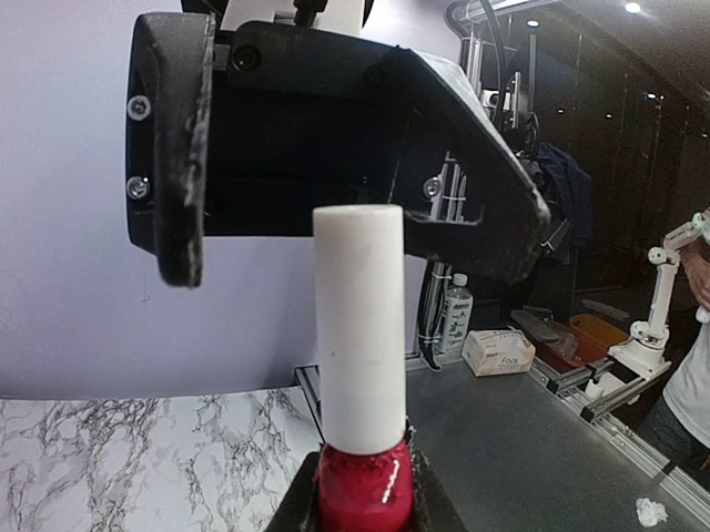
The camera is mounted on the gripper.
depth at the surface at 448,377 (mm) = 761
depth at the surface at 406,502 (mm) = 65
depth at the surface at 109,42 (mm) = 412
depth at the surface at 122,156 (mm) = 489
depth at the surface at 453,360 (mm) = 823
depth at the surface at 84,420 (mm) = 491
